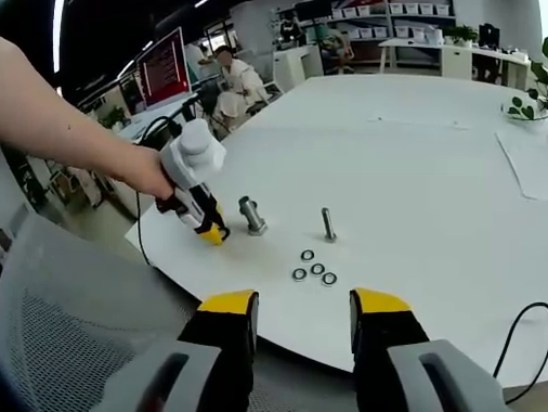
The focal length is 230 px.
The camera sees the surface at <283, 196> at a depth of 43.0 cm.
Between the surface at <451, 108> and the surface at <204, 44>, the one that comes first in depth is the surface at <451, 108>.
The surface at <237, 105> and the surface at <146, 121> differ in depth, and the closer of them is the surface at <146, 121>.
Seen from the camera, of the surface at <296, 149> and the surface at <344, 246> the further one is the surface at <296, 149>.
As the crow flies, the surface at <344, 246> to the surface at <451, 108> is 59.8 cm.
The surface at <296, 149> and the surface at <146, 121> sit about 53.4 cm from each other.
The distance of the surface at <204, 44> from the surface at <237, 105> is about 369.1 cm.
